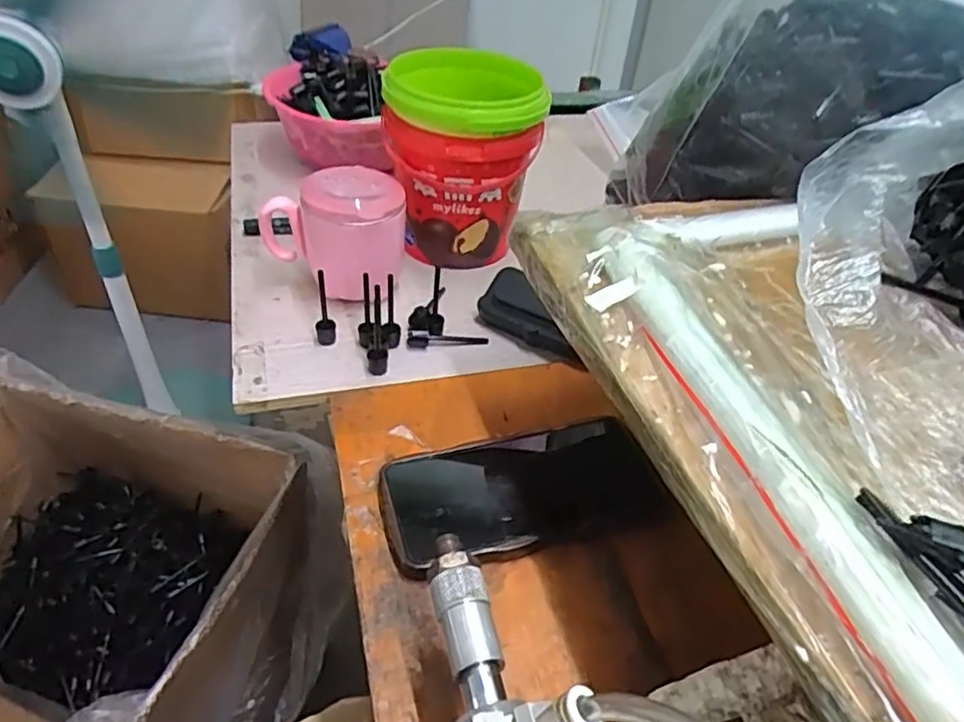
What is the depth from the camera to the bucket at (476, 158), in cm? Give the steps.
Edge pixels: (465, 47), (465, 270)
True size parallel to the image plane ≈ 19.6 cm
Size in pixels = 270 − 47 = 223 px
Focal length ≈ 650 px
Depth = focal length × true size ÷ size in pixels = 650 × 19.6 ÷ 223 = 57.1 cm
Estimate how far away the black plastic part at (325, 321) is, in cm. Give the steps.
Edge pixels: (322, 269), (321, 345)
True size parallel to the image plane ≈ 5.7 cm
Size in pixels = √((322 − 321)² + (345 − 269)²) = 76 px
Depth = focal length × true size ÷ size in pixels = 650 × 5.7 ÷ 76 = 48.8 cm
